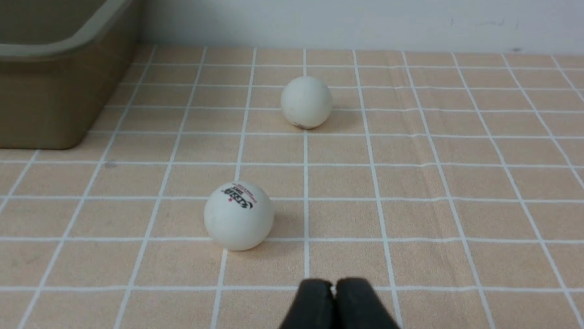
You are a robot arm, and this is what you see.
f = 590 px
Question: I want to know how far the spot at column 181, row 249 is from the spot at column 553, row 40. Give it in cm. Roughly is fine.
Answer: About 42 cm.

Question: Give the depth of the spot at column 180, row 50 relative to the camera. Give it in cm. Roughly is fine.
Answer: About 57 cm.

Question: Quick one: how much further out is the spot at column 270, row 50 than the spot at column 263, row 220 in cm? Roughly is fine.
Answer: About 25 cm.

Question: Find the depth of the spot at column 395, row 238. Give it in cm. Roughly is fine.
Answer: About 36 cm.

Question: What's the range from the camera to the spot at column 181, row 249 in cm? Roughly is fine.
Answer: About 35 cm.

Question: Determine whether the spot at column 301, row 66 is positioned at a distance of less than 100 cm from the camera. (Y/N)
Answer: Y.

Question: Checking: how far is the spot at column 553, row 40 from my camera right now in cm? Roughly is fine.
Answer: About 57 cm.

